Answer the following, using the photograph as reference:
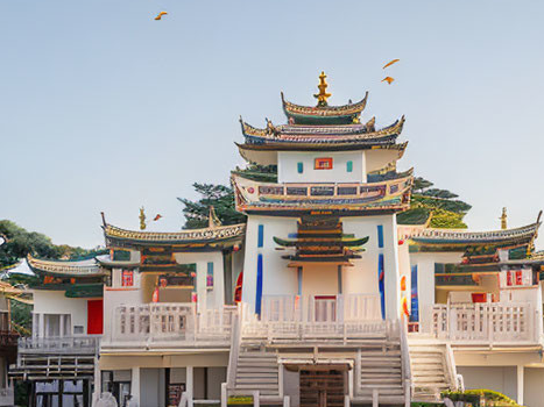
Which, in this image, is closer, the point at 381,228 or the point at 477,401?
the point at 477,401

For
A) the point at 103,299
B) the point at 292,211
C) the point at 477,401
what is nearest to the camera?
the point at 477,401

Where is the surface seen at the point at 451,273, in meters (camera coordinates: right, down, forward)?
(6.41, 2.52, 34.82)

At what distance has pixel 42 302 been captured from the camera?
39135 millimetres

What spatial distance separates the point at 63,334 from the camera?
128 ft

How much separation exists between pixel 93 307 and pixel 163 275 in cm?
515

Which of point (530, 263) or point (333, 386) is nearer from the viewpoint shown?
point (333, 386)

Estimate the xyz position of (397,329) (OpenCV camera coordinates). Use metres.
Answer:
(3.63, 3.65, 28.19)

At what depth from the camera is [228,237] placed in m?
34.4

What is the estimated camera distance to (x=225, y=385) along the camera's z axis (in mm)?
23506

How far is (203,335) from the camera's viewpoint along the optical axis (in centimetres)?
2986

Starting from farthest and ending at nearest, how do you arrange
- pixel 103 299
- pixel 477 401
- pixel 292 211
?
pixel 103 299
pixel 292 211
pixel 477 401

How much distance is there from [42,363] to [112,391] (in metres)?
3.77

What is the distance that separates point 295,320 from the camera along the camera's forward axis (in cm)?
2984

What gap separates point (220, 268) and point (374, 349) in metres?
8.60

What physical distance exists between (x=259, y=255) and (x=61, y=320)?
34.9 ft

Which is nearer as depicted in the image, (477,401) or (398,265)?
(477,401)

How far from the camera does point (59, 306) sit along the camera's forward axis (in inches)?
1539

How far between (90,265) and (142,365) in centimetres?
858

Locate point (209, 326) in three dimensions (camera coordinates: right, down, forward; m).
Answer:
(-1.92, 3.77, 30.26)

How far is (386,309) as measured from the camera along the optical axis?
31533 mm

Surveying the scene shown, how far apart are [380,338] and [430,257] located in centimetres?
754

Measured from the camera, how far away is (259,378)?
87.8 ft
